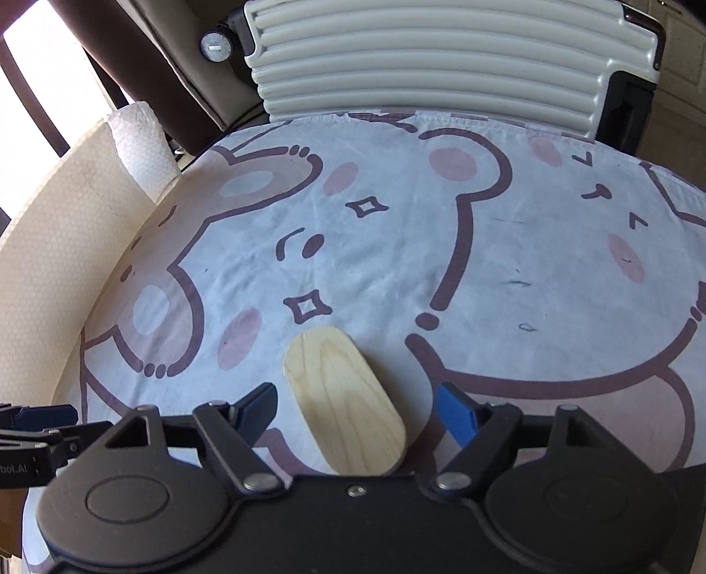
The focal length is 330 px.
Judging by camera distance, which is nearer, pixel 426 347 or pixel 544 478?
pixel 544 478

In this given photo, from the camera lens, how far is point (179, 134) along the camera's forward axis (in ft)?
1.27

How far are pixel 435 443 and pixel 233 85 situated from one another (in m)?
0.49

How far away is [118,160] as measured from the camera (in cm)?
28.1

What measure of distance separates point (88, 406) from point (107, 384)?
3.6cm

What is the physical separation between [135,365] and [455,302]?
25.0 centimetres

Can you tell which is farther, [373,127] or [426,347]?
[373,127]

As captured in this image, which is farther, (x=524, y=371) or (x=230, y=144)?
(x=230, y=144)

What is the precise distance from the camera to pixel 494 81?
24.7 cm

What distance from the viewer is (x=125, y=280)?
0.942ft

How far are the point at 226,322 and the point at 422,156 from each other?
22.0 centimetres

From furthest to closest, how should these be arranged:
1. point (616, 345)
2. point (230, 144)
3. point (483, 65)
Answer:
1. point (230, 144)
2. point (483, 65)
3. point (616, 345)

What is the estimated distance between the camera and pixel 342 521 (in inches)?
1.85

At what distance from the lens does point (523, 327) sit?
7.14 inches

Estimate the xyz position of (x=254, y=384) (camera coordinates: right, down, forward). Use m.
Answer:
(-0.064, 0.046, 0.186)

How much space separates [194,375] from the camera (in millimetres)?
202

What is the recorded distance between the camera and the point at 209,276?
0.25 meters

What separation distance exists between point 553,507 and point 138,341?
29.5 cm

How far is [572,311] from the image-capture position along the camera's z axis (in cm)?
17.9

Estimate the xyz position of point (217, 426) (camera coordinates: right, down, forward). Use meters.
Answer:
(-0.038, 0.031, 0.076)

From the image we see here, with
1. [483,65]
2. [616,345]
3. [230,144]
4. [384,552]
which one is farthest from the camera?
[230,144]

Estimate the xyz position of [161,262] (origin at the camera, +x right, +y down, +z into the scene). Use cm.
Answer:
(-19.8, -4.5, 27.9)

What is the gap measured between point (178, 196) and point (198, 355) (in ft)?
0.79
